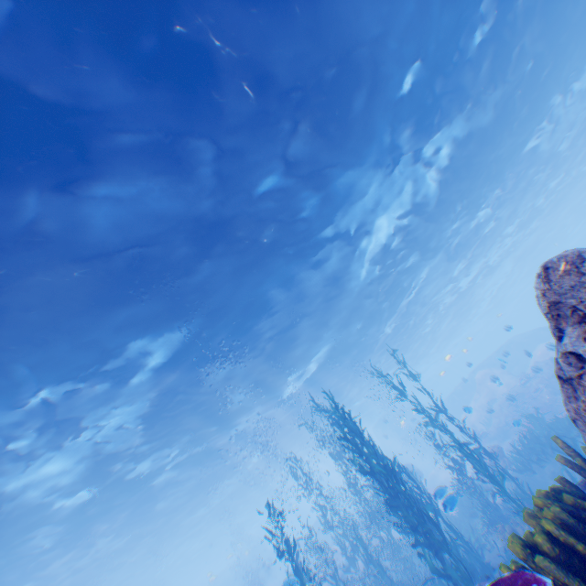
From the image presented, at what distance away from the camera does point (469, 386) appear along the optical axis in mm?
37375

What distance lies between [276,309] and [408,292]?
46.7 feet

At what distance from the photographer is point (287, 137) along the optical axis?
935 centimetres

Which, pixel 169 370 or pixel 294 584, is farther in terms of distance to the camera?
pixel 169 370

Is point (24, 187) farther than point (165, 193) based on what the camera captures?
No

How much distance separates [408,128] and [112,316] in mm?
13526

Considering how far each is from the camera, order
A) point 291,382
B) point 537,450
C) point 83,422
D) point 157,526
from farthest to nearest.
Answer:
point 157,526 > point 291,382 > point 537,450 > point 83,422

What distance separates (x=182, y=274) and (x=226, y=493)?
30581 millimetres

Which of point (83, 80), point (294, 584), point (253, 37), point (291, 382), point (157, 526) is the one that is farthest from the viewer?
point (157, 526)

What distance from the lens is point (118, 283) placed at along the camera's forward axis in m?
9.20

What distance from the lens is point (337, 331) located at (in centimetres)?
2122

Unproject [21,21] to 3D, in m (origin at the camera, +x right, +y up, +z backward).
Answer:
(-4.73, 4.73, -5.10)

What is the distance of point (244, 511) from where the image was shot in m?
42.7

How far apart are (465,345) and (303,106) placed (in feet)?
240

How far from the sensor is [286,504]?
64438 millimetres

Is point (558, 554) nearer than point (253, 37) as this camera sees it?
Yes

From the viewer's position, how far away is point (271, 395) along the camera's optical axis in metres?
21.6

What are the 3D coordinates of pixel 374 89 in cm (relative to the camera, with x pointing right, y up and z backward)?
(282, 701, -1008)

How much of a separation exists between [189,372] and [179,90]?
11486 millimetres

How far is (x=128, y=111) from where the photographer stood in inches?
264

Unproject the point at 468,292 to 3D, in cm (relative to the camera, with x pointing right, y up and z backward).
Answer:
(2188, 6, -3656)

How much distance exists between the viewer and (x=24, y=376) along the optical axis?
9375mm

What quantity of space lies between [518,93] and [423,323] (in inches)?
917
